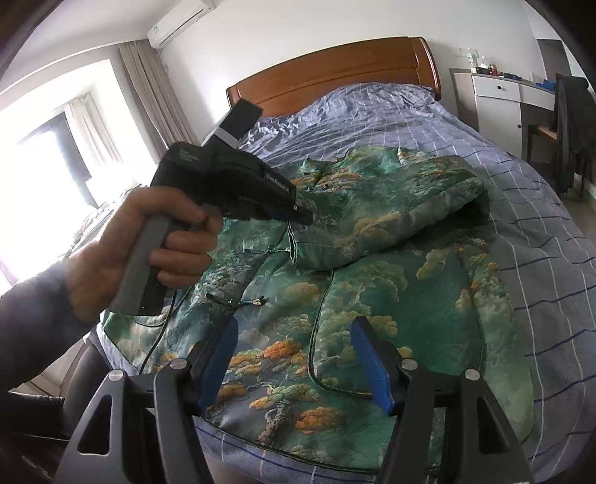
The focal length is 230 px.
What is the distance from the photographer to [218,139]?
155 millimetres

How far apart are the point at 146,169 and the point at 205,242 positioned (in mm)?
2821

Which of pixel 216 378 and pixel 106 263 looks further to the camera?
pixel 106 263

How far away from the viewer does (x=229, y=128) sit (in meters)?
0.161

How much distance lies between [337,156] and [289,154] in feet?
0.739

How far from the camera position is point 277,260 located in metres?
0.288

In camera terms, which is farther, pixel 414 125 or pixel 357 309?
pixel 414 125

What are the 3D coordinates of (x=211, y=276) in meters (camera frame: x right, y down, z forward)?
(-0.111, 0.026, 0.300)

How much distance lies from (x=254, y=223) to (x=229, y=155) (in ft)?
0.789

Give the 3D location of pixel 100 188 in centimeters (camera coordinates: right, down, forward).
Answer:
(-252.3, -90.3, 212.9)

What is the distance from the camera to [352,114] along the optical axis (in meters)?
1.197

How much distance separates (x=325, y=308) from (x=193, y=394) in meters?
0.145

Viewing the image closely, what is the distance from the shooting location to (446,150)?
0.417 m

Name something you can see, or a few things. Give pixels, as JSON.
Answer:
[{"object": "bed", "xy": [522, 209]}]

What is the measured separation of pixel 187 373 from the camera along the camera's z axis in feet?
0.243

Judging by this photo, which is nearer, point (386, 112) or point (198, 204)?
point (198, 204)

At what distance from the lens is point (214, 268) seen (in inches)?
12.50

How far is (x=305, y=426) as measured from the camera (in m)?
0.129
